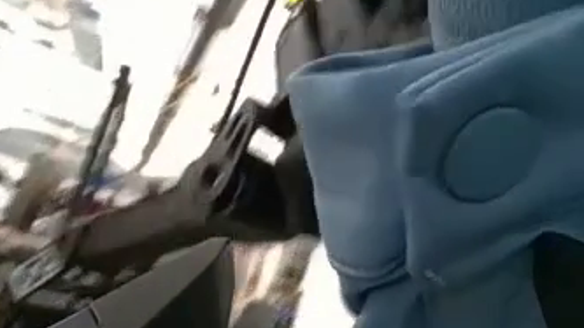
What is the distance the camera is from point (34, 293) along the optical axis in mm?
479

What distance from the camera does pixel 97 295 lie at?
19.69 inches

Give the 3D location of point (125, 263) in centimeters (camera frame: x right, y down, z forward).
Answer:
(-13.1, 7.9, 46.2)

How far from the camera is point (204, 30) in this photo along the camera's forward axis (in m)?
2.78

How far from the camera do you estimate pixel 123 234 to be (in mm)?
450

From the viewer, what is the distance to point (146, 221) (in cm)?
43.5

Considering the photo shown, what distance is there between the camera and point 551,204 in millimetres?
102

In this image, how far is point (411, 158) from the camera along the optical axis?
0.10 metres

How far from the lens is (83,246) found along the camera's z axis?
48.5cm

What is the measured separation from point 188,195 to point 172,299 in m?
0.32

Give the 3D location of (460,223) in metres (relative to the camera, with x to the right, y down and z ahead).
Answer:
(0.031, 0.011, 0.101)

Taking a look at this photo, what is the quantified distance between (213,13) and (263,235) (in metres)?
2.34

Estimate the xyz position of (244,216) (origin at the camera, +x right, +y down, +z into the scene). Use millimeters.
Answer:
(-29, 33, 364)

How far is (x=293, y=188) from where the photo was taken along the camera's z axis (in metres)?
0.36
